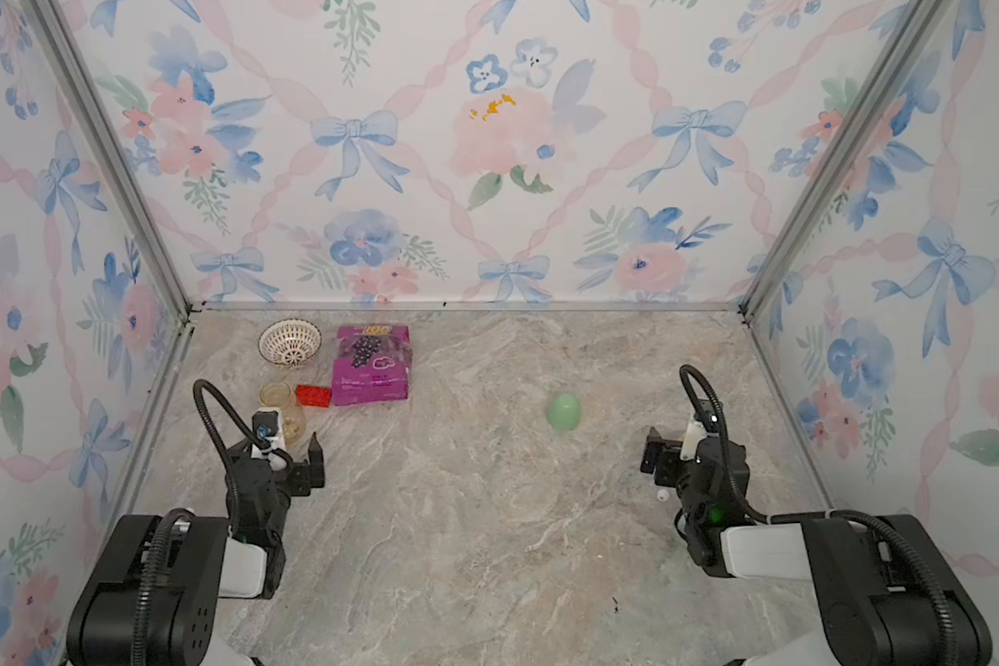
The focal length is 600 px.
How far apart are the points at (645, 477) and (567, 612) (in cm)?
27.1
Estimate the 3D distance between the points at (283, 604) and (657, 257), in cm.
92.8
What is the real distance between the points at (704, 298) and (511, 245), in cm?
45.1
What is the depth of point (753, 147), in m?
1.005
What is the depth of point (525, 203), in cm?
109.4
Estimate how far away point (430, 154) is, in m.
1.023
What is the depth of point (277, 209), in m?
1.097
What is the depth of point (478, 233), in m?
1.140
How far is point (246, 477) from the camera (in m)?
0.729
